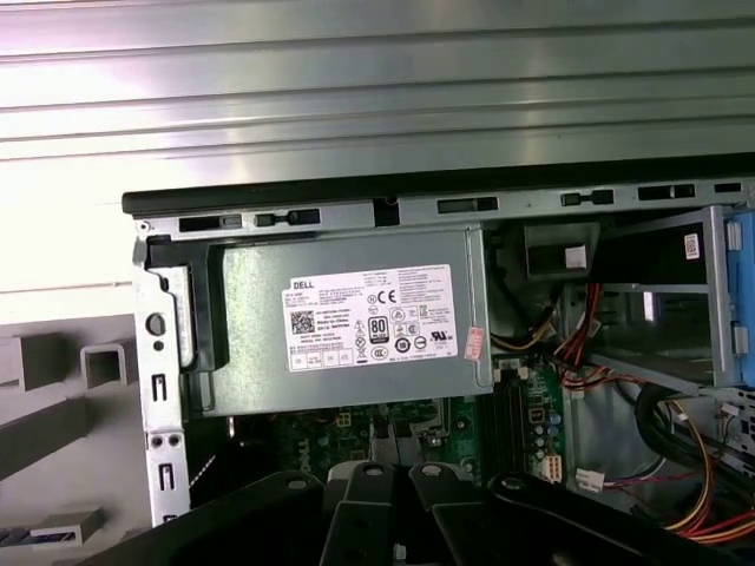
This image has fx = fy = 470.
The camera's distance to the small pink sticker at (473, 350) comes out to 8.5 inches.
The camera's distance to the white label at (383, 315) comes out to 8.5 inches.
Width-wise, the white label at (383, 315) comes in at 1.7 inches.
At its longest, the white label at (383, 315) measures roughly 3.0 inches.
